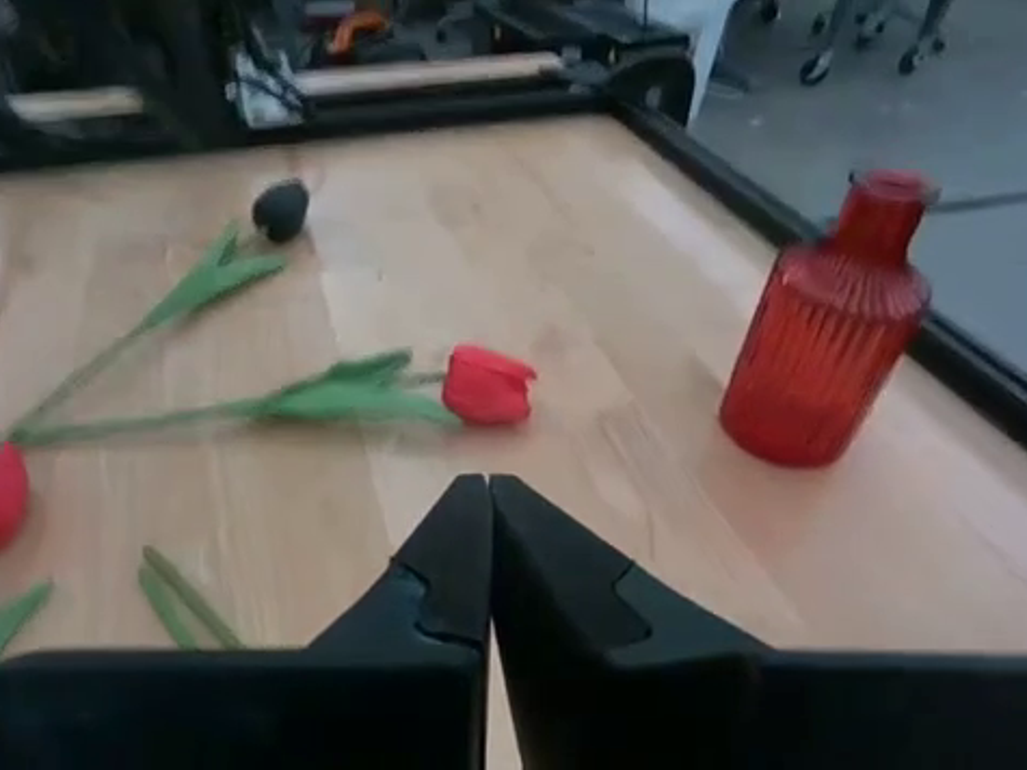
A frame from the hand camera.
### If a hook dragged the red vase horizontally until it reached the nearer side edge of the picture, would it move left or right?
right

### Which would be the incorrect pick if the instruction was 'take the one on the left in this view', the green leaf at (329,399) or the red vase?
the red vase

